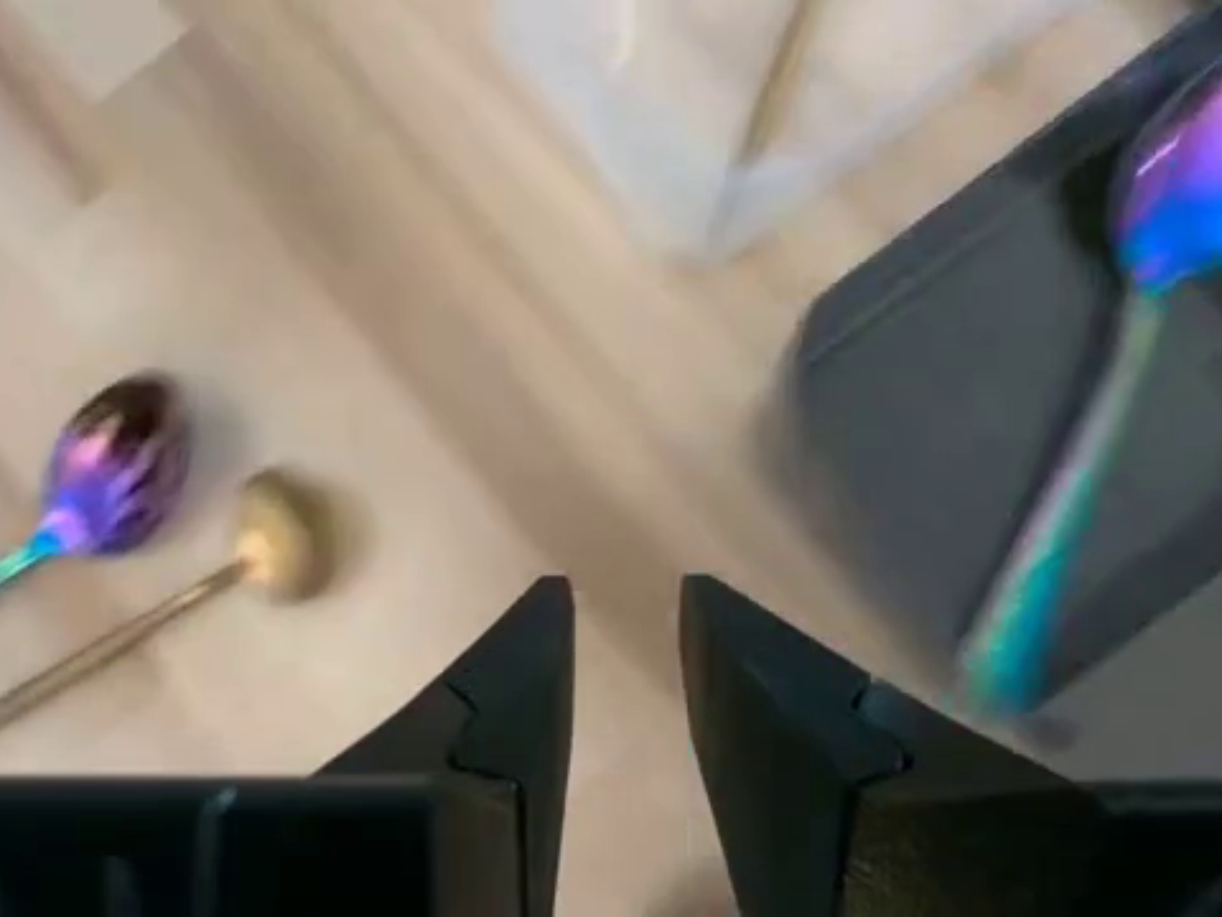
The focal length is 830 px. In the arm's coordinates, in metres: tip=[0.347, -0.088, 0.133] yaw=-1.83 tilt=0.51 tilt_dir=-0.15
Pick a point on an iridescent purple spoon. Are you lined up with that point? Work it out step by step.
Iridescent purple spoon: pixel (1149, 301)
Spot straight below the gripper: (623, 592)
Error right in the picture ≈ 0.158 m
Error up in the picture ≈ 0.086 m
Picture right, in the arm's axes = (cos(yaw), sin(yaw)) = (cos(-1.83), sin(-1.83)) = (-0.256, -0.967)
Picture up, in the arm's axes = (-sin(yaw), cos(yaw)) = (0.967, -0.256)
Move = error right × picture right + error up × picture up = 0.158 × (-0.256, -0.967) + 0.086 × (0.967, -0.256) = (0.043, -0.175) m
New position = tip + move = (0.347, -0.088) + (0.043, -0.175) = (0.390, -0.263) m
Distance to move = √(0.043² + (-0.175)²) = 0.180 m
Lined up (within 0.02 m)? 0.180 ≥ 0.02, so no
